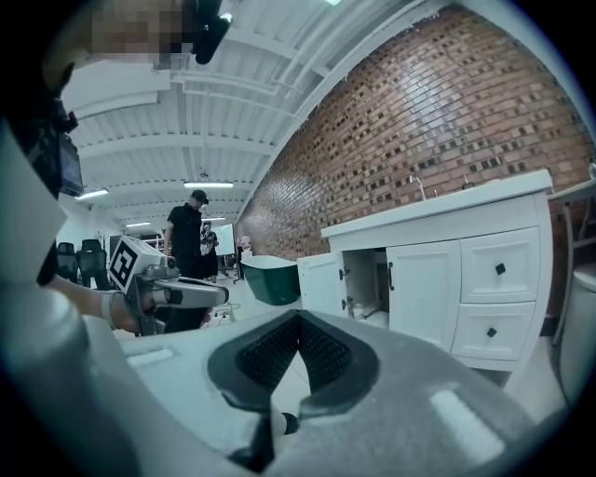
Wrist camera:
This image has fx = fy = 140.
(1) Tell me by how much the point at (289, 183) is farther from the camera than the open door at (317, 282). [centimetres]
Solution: 142.9
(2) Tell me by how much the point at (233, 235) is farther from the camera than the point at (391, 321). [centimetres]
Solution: 332.7
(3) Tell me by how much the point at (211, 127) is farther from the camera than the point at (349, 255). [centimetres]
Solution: 99.9
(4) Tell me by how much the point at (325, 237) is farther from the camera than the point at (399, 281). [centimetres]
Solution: 31.5
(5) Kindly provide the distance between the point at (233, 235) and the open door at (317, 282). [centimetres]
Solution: 377.5
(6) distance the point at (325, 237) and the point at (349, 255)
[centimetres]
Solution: 19.2
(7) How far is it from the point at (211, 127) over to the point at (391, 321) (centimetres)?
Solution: 332.2
